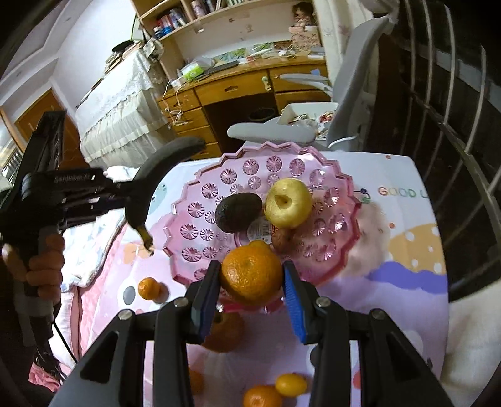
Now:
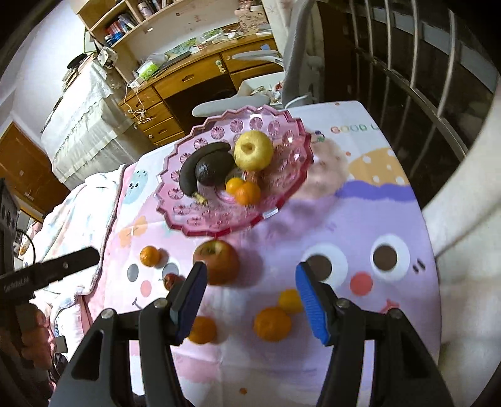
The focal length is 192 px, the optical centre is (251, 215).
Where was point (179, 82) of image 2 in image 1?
[221, 91]
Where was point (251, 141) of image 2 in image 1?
[289, 194]
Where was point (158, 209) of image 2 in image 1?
[165, 248]
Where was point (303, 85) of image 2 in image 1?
[353, 124]
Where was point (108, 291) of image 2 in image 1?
[101, 302]
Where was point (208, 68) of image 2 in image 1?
[253, 83]
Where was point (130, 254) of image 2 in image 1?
[130, 274]
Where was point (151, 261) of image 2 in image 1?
[149, 295]
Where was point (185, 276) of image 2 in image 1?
hidden
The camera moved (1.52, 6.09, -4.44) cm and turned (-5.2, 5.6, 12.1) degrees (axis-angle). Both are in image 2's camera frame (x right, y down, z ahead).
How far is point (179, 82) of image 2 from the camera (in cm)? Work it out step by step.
Same point in image 1: (221, 91)
Lens distortion: too large to triangulate
Estimated depth: about 91.5 cm
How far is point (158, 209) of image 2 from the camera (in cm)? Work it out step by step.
Same point in image 1: (165, 248)
Lens distortion: too large to triangulate
Estimated depth: about 28.0 cm
